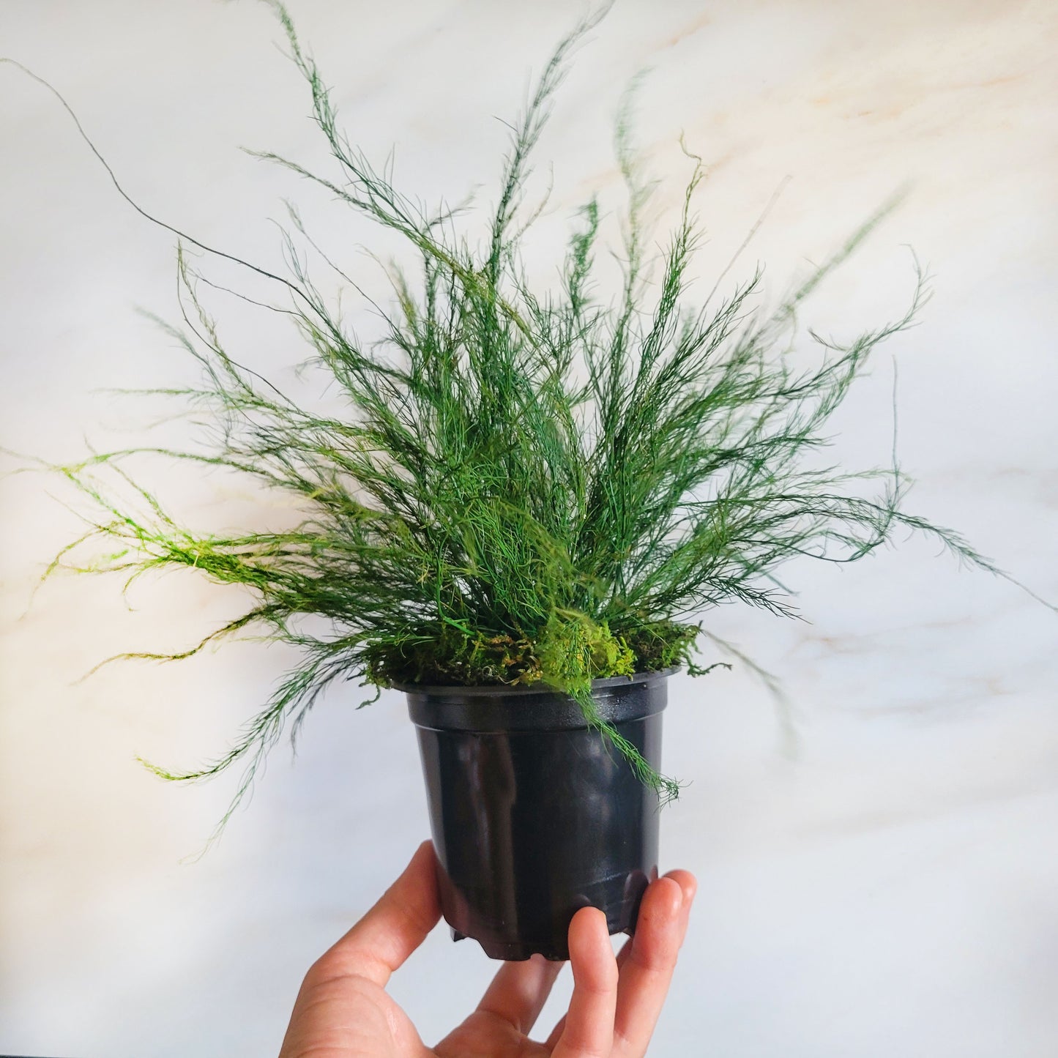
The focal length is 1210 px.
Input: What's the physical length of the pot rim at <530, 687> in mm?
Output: 102 millimetres
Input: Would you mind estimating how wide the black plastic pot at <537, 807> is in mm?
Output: 97 millimetres
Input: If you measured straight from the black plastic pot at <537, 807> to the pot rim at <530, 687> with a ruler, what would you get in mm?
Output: 47 millimetres
